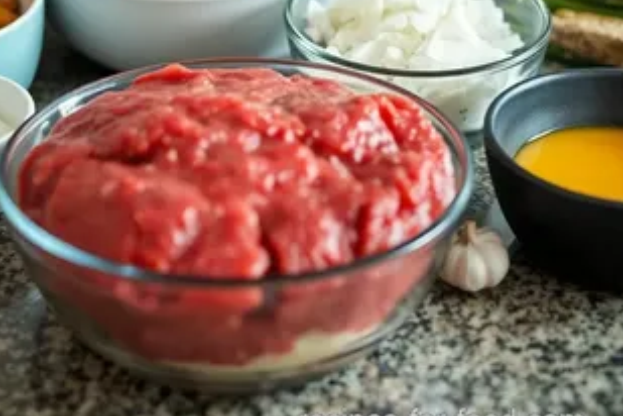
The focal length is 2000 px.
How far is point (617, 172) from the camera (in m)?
0.972
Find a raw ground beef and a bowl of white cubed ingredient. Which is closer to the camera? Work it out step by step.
Raw ground beef: pixel (238, 206), depth ≈ 87.0 cm
Bowl of white cubed ingredient: pixel (424, 29), depth ≈ 105.3 cm
Depths: 87.0 < 105.3
Closer to the camera: raw ground beef
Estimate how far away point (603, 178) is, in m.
0.968
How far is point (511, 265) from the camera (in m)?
0.974
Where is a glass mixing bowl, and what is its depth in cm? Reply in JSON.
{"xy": [228, 305], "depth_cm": 83.8}
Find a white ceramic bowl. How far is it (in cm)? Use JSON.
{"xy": [170, 9], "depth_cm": 108.8}
